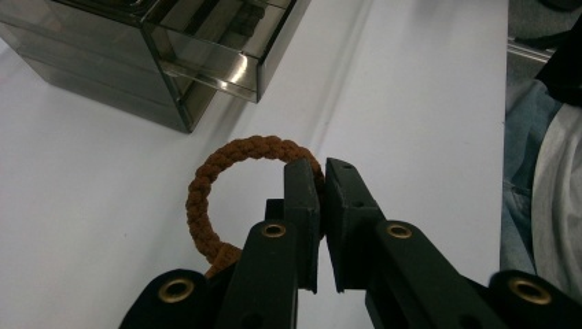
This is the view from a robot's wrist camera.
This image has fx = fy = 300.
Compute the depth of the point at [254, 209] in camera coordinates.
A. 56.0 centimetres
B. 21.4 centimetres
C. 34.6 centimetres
B
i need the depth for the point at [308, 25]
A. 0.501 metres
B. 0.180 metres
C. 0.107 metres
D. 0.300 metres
D
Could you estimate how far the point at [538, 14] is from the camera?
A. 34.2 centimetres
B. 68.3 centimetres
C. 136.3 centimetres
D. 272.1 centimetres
C
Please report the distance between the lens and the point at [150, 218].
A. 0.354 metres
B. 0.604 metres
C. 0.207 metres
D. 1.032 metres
C
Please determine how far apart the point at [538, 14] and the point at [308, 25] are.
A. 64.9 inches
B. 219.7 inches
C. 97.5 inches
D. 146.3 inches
A
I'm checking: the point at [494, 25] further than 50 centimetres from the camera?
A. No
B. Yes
A
